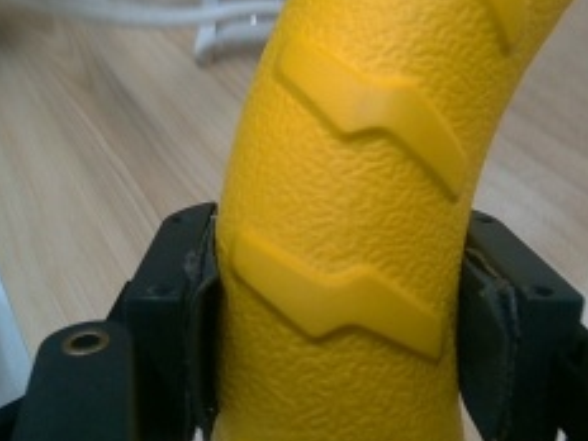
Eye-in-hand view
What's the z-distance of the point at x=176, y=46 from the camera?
roughly 31.4cm
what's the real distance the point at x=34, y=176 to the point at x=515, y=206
roughly 25.5cm
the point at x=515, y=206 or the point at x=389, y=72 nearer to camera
the point at x=389, y=72
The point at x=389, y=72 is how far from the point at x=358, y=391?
roughly 4.2cm
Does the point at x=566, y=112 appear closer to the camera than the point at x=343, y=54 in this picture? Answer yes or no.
no
